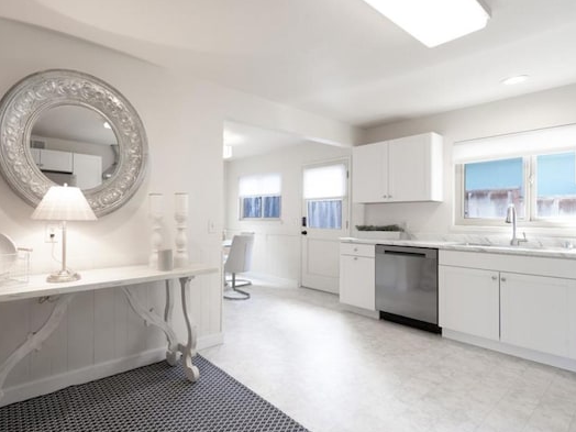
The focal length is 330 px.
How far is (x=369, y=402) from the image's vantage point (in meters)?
2.03

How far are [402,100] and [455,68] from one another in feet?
2.57

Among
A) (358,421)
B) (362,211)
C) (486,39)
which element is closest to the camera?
(358,421)

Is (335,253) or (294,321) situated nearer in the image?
(294,321)

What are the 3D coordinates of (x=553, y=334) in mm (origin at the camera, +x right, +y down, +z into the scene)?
(2028, 906, 2508)

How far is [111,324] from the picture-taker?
2402 mm

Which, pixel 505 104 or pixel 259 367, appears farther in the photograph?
pixel 505 104

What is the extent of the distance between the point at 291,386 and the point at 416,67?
8.50 ft

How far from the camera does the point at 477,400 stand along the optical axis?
6.78 feet

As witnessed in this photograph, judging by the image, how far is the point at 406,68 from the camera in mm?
2655

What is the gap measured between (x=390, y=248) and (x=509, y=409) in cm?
178

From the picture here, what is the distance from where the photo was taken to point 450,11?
1821 millimetres

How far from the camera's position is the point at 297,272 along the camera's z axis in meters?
5.48

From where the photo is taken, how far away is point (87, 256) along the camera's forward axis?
2.29 m

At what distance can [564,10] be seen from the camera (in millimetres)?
1882

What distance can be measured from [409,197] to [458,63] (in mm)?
1526

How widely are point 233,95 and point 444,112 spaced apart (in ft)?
7.84

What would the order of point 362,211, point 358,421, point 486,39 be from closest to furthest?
1. point 358,421
2. point 486,39
3. point 362,211

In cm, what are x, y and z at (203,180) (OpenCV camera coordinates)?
(-75, -31, 291)

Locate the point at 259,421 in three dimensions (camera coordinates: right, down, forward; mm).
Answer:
(-157, 1154, 1849)

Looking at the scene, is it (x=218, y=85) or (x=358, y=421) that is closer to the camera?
(x=358, y=421)

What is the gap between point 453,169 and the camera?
3665mm

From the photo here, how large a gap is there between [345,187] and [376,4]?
3.22 meters
